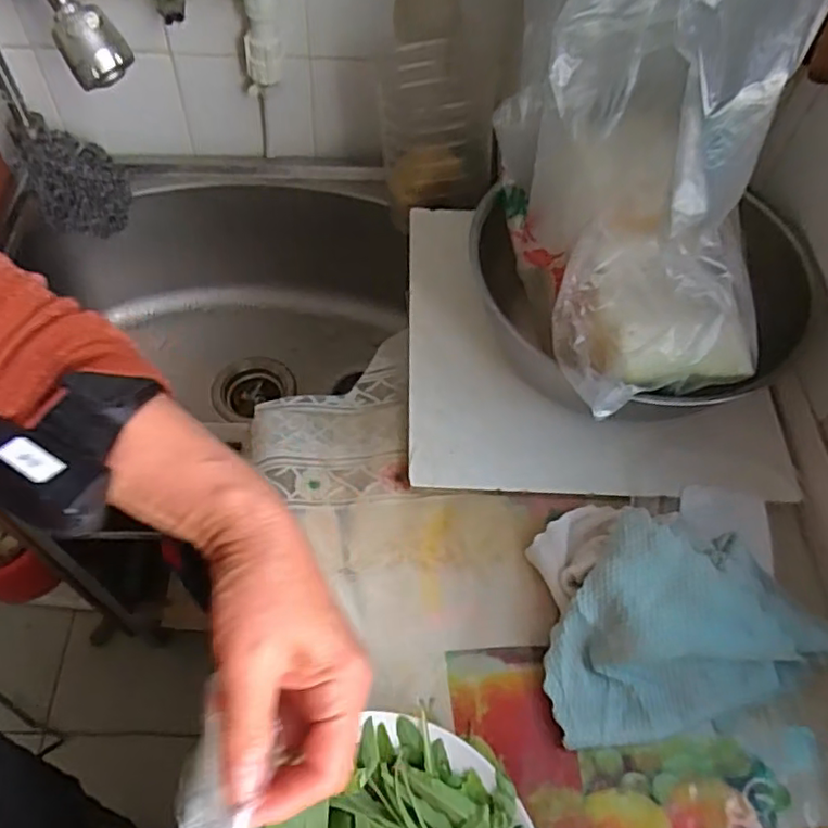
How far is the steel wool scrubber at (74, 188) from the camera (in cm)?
72.8
